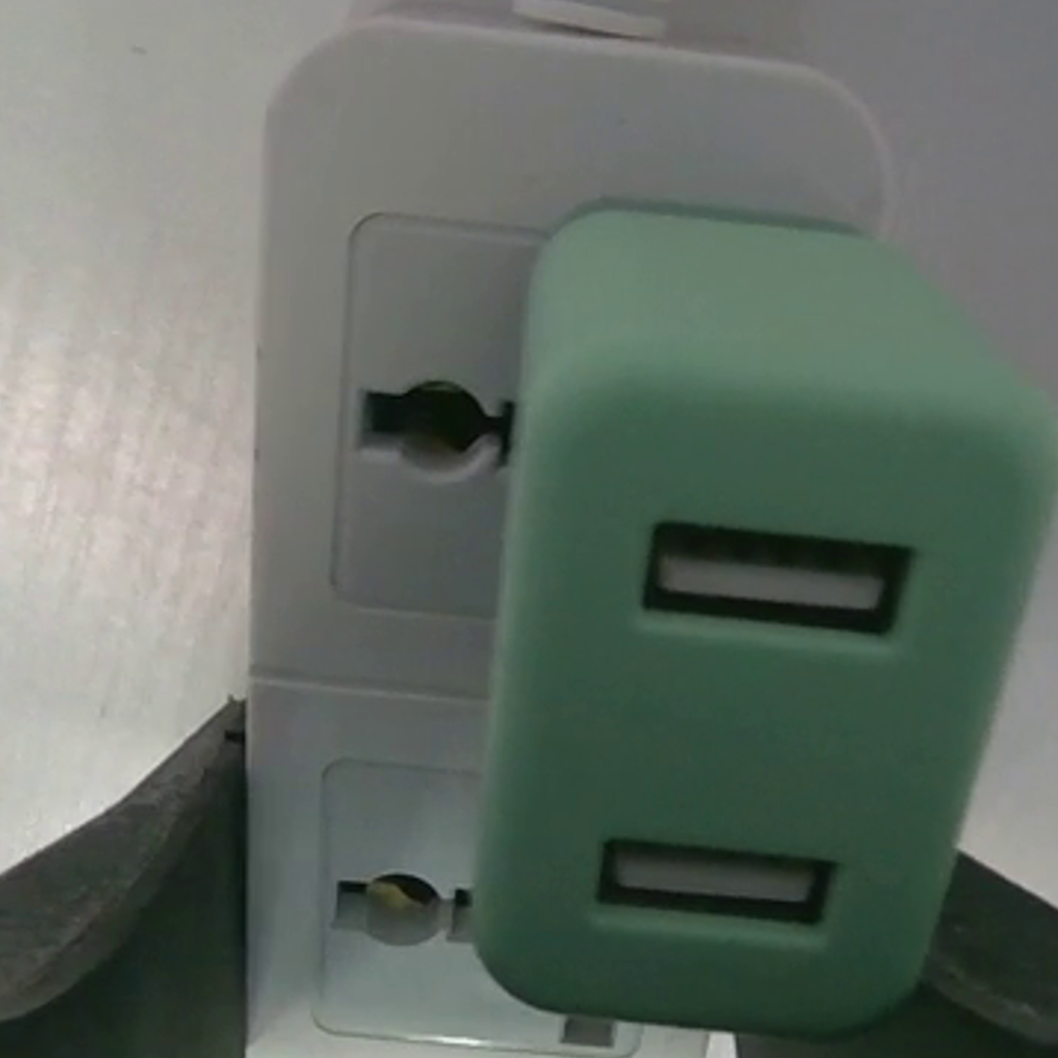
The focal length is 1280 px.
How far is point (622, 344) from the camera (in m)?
0.067
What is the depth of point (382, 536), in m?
0.100
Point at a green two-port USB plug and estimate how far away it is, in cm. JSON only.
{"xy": [758, 607], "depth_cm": 7.1}
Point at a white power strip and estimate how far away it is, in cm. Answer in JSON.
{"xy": [418, 311], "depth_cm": 9.2}
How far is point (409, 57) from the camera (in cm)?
8.5
